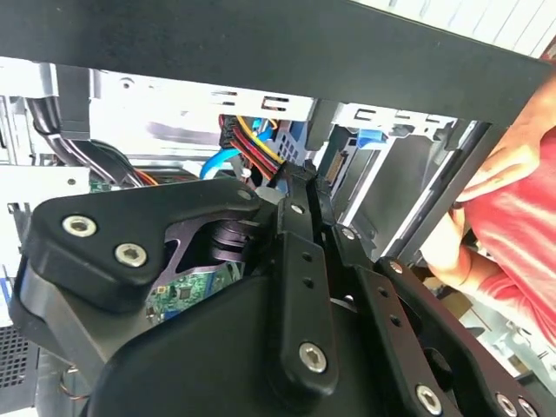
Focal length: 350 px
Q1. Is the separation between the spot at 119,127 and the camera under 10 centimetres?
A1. No.

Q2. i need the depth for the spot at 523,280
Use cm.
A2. 65.0 centimetres.

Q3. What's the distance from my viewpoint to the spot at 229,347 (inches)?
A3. 2.7 inches.

